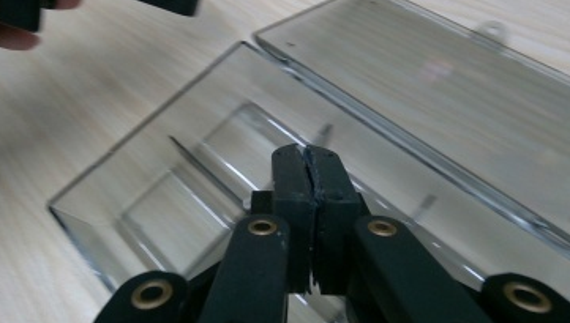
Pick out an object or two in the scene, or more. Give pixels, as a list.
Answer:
- clear compartment box [176,199]

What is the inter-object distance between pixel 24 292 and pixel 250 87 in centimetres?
16.8

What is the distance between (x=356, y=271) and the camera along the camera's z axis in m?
0.07

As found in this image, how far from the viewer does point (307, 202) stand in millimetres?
78

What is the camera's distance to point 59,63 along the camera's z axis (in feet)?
0.80

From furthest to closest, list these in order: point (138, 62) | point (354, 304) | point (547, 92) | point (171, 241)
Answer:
point (138, 62), point (547, 92), point (171, 241), point (354, 304)

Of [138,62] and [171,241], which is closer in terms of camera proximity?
[171,241]

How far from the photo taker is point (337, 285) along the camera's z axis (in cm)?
8.0

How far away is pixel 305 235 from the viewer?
0.259 ft

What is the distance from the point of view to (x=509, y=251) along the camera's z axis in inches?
6.61

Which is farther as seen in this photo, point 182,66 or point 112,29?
point 112,29

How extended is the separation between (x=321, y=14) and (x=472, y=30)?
10.2 cm

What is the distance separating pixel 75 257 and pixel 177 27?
0.561 feet

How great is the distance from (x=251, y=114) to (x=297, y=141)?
0.03 m

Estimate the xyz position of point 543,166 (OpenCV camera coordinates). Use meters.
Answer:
(0.136, 0.002, 0.185)

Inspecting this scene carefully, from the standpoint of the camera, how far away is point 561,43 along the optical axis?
0.22 metres

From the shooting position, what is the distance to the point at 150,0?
163 mm

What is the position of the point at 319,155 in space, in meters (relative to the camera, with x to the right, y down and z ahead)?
(0.010, -0.002, 0.097)
